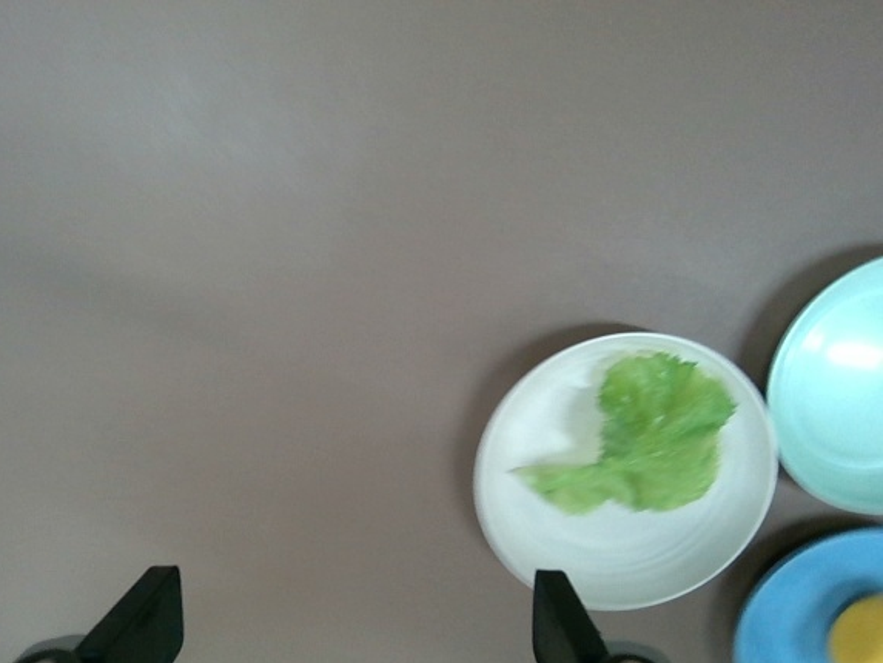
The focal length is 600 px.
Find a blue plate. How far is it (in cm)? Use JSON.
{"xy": [826, 373], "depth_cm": 44.9}
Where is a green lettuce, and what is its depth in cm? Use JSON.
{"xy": [664, 412], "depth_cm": 44.5}
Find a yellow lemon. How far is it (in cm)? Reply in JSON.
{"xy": [857, 631], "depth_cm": 45.7}
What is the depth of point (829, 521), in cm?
49.0
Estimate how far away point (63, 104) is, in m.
0.43
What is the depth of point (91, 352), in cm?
47.4
